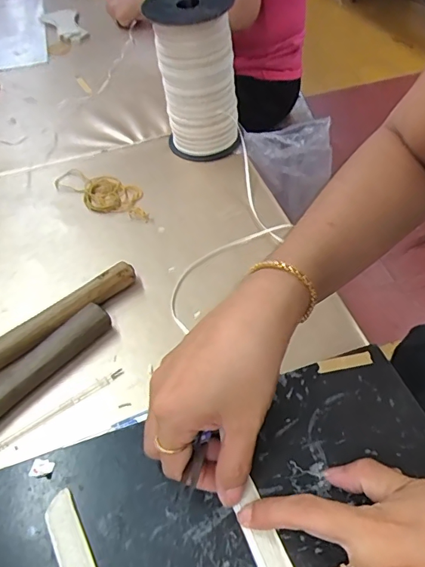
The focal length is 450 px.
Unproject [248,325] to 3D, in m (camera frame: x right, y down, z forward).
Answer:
(0.019, 0.023, 0.247)

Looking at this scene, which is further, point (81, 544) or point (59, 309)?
point (59, 309)

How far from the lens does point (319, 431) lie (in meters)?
0.31

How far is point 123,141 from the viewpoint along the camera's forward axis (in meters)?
0.61

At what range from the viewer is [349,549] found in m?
0.23

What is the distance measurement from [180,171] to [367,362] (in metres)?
0.33

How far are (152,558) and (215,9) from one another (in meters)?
0.47

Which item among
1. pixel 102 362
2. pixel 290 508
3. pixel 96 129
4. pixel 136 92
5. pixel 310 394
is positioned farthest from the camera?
pixel 136 92

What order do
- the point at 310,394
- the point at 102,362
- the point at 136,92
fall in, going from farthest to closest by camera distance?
the point at 136,92 > the point at 102,362 > the point at 310,394

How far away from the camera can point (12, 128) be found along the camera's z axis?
2.229ft

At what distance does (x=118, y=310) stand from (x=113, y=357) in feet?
0.17

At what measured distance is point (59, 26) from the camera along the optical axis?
0.94 metres

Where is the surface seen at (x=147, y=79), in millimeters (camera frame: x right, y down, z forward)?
(-105, -331, 733)

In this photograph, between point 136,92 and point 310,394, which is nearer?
point 310,394

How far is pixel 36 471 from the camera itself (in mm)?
297

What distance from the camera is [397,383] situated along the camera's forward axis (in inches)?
12.81

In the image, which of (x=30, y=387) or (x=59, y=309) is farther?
(x=59, y=309)

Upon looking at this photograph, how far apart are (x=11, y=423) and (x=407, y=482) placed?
0.915 feet

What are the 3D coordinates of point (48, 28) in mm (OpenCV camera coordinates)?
(-358, -558, 988)

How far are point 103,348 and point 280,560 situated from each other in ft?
0.70

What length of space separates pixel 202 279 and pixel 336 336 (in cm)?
13.7

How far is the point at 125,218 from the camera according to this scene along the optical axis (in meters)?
0.51

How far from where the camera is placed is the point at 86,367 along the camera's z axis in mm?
376
